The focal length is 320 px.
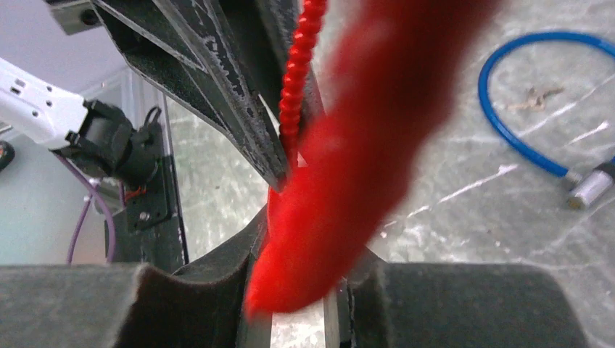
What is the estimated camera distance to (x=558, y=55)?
41.4cm

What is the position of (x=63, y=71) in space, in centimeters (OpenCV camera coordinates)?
(-50.9, -20.6, 63.3)

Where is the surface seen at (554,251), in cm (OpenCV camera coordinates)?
(25.0, 8.1, 32.2)

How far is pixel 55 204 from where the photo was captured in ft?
1.80

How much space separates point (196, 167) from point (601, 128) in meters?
0.54

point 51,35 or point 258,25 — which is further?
point 51,35

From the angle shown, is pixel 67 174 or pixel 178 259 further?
pixel 67 174

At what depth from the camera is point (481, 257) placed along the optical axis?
338 millimetres

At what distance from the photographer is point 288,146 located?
0.09 meters

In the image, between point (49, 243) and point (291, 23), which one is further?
point (49, 243)

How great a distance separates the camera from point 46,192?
1.864 feet

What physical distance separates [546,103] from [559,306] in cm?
46.1

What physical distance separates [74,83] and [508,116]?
811 mm

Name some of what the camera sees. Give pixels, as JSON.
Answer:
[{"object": "thin silver strip", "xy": [332, 312]}]

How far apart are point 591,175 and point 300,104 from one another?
1.238 feet

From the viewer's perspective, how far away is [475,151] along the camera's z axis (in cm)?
39.0

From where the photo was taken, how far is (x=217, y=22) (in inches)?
2.96

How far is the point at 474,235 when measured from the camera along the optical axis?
34.9 cm
